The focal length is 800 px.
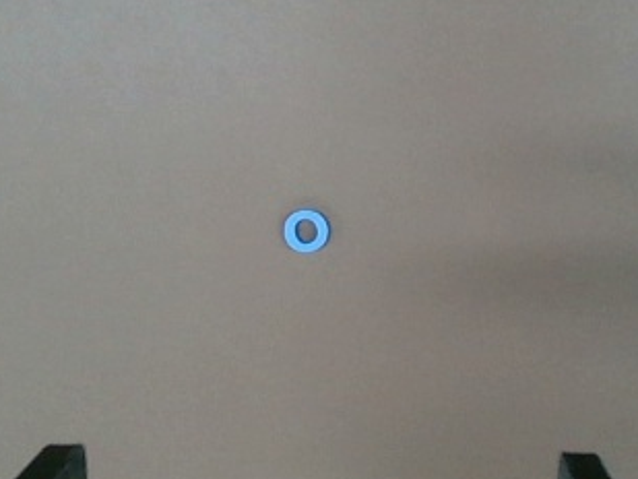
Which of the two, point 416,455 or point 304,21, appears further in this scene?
point 416,455

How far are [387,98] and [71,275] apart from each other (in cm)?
27.6

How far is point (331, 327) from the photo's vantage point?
622 millimetres

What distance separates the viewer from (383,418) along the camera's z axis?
63.4cm

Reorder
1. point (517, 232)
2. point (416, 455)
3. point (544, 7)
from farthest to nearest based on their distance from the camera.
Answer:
point (416, 455)
point (517, 232)
point (544, 7)

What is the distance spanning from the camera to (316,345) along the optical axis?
62.6cm

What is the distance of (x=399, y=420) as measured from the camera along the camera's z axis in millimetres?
633

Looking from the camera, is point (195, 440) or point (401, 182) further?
point (195, 440)

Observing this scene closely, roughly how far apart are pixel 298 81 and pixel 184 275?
0.562 feet

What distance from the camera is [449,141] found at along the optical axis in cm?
58.5

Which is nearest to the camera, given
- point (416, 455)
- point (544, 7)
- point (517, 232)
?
point (544, 7)

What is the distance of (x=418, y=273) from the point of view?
60.8 centimetres

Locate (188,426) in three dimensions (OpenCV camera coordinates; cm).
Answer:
(-10.1, 14.6, 64.7)

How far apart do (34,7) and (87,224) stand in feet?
0.538

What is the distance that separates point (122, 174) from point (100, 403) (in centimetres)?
18.3

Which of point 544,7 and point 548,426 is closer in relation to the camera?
point 544,7

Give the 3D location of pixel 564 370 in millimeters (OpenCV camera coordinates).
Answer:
(191, 101, 615)

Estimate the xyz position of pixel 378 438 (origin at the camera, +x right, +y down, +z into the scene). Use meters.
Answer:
(0.048, 0.156, 0.638)

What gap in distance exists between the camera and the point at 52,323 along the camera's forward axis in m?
0.638

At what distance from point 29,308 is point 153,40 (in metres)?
0.229

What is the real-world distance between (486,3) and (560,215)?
167mm

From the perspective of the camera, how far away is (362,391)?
63.1 cm

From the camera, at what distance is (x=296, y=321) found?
623mm
